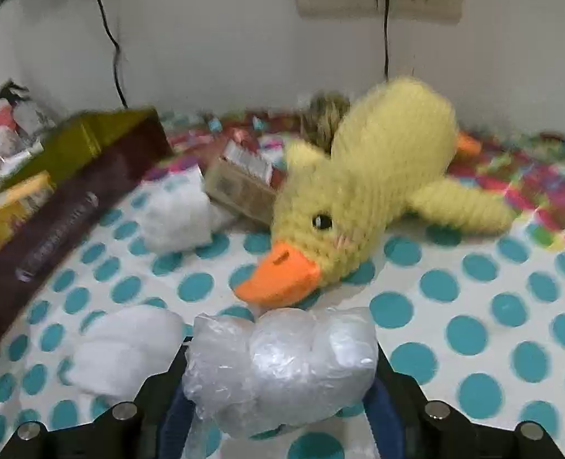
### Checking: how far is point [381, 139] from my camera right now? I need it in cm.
19.4 cm.

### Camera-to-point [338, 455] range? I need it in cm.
12.1 cm.

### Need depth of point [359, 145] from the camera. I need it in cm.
19.7 cm.

